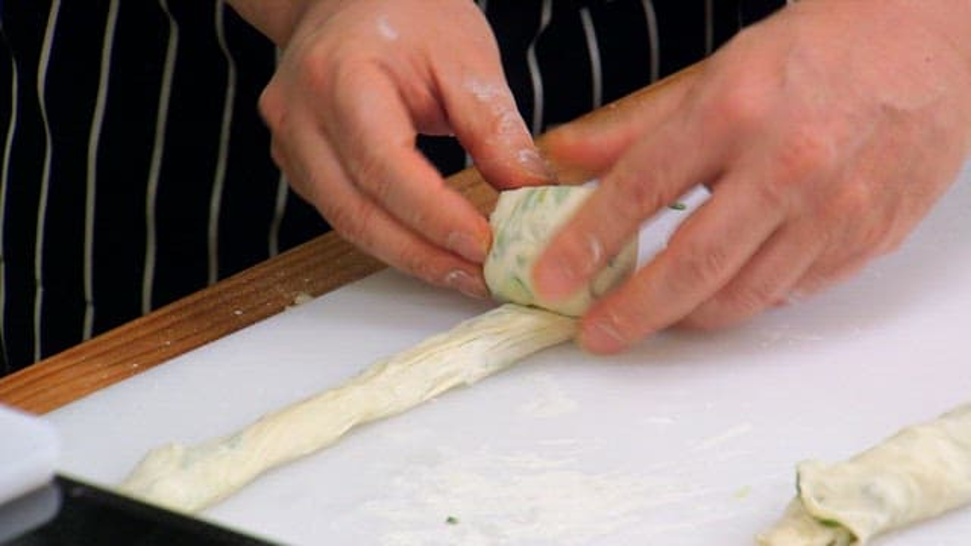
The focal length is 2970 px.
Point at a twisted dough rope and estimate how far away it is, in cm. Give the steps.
Pixel: (393, 373)
Edges: (147, 501), (630, 246)
Size in pixels = sqrt((630 - 147)**2 + (501 - 246)**2) = 546 px
Actual size ~ 20.0 cm
Distance from the camera = focal length * actual size / size in pixels = 2970 * 20.0 / 546 = 108.8 cm
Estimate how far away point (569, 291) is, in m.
1.109
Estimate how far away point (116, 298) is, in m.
1.348
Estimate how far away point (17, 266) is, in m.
1.375
